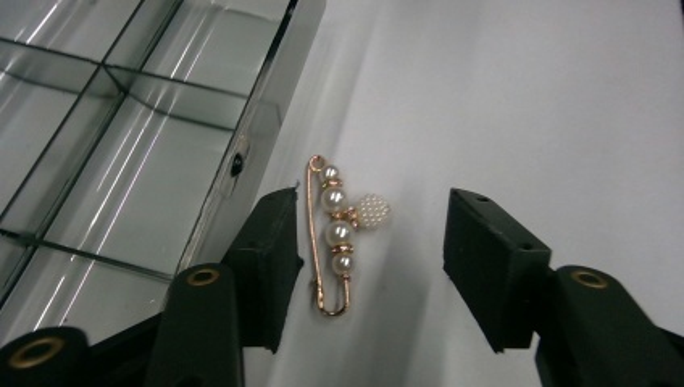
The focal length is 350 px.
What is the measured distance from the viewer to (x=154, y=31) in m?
0.153

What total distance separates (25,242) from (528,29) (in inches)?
8.75

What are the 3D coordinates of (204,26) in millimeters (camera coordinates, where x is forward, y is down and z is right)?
(156, -75, -62)

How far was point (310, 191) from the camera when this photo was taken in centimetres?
12.7

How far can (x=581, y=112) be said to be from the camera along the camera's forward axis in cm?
15.0

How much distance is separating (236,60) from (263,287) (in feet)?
0.379

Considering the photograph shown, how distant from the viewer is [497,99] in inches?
5.91

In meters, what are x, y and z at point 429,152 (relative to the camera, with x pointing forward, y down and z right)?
(0.139, -0.016, 0.035)

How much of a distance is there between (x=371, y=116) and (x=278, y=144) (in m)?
0.040

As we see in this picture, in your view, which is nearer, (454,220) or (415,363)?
(454,220)

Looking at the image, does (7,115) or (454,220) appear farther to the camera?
(7,115)

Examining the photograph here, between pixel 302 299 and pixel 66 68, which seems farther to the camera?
pixel 66 68

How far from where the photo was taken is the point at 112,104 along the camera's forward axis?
5.45 inches

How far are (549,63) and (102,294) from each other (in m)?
0.201

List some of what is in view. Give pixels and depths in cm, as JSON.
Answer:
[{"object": "pearl pin", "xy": [336, 234], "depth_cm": 11.8}, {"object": "box", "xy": [145, 152], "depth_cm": 13.2}]

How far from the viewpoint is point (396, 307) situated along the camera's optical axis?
0.117 m

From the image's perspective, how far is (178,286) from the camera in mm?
60

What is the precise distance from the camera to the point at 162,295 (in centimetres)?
11.5
